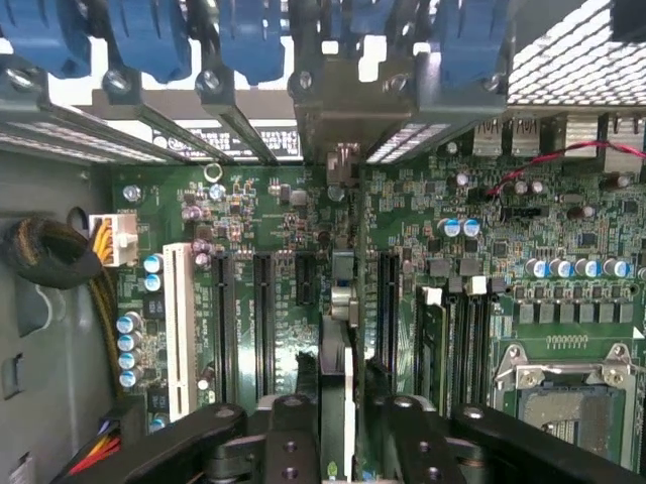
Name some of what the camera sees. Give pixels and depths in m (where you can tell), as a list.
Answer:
- gpu (343, 292)
- CPU socket (565, 404): 0.206 m
- green motherboard (274, 202): 0.197 m

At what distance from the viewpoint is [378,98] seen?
0.292 ft

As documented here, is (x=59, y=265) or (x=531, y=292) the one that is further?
(x=531, y=292)

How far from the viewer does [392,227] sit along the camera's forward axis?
0.199 m

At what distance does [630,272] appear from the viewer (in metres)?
0.203

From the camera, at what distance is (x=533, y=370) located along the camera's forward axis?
0.665 feet

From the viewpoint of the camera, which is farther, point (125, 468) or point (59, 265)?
point (59, 265)

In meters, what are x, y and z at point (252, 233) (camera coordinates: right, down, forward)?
(-0.034, -0.007, 0.197)

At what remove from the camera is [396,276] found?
0.193 m

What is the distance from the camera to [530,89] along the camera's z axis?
13.9 cm

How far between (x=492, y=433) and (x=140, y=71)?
0.357 ft

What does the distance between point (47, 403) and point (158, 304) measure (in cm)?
5.9

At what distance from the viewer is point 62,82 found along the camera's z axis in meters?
0.085

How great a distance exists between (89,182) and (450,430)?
0.184 meters

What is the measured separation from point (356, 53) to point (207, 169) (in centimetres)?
12.6

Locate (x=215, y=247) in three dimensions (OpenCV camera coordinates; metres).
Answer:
(-0.053, 0.000, 0.197)

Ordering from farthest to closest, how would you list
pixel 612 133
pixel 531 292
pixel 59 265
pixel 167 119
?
pixel 531 292
pixel 612 133
pixel 59 265
pixel 167 119

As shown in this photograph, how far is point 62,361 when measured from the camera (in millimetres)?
168
